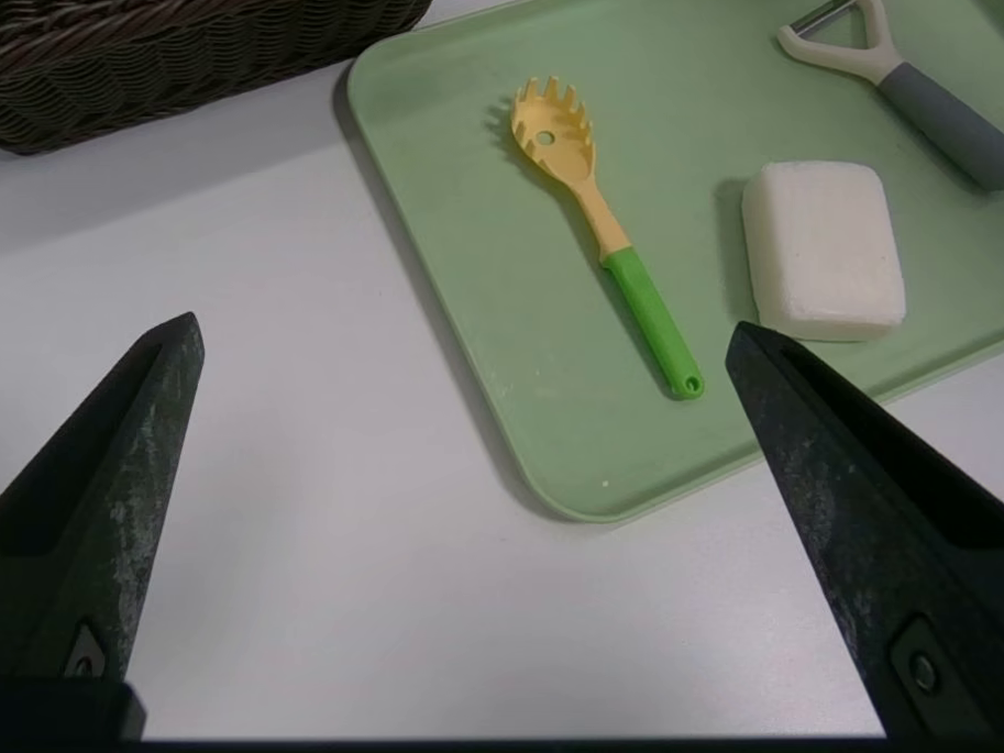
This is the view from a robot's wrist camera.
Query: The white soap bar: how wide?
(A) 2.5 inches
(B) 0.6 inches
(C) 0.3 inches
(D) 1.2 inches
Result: A
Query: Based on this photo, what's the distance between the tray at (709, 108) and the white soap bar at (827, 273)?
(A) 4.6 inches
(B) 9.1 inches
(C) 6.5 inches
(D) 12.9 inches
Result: A
